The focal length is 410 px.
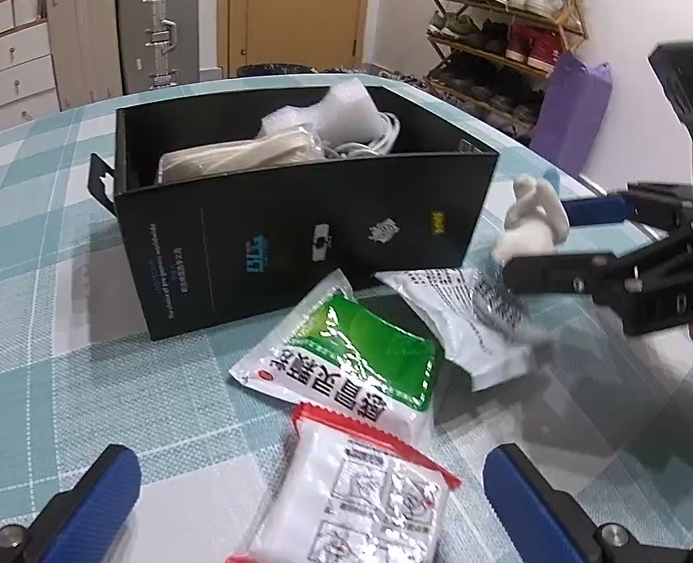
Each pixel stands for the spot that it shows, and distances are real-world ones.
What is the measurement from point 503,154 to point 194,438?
0.409 metres

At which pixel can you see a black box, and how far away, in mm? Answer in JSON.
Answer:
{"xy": [289, 204], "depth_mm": 156}

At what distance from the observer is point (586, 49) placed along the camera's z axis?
1.196 meters

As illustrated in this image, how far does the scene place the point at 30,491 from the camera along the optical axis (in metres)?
0.102

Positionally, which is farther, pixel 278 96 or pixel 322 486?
pixel 278 96

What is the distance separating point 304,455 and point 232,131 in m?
0.199

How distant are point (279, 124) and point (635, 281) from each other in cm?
19.3

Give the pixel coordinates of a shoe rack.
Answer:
(511, 17)

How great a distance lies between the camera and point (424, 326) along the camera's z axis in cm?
19.5

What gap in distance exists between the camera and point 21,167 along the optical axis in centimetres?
29.5

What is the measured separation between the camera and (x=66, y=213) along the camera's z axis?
0.779 feet

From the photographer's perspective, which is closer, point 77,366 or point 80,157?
point 77,366

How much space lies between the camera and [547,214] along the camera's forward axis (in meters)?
0.211

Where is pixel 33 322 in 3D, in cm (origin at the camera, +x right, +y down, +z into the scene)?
(-15.6, 1.6, 16.2)

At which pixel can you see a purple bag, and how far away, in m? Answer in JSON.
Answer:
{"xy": [578, 104], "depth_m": 1.124}

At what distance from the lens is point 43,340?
0.155 metres

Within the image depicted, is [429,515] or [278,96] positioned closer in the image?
[429,515]

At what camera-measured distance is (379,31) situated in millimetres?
2283

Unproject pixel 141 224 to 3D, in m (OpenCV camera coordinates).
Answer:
(-0.071, -0.021, 0.130)

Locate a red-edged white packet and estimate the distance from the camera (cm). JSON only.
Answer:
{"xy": [350, 533], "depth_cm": 9.6}

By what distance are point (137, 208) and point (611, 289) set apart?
0.574 ft

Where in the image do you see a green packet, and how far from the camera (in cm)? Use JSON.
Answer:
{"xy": [350, 358], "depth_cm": 15.6}
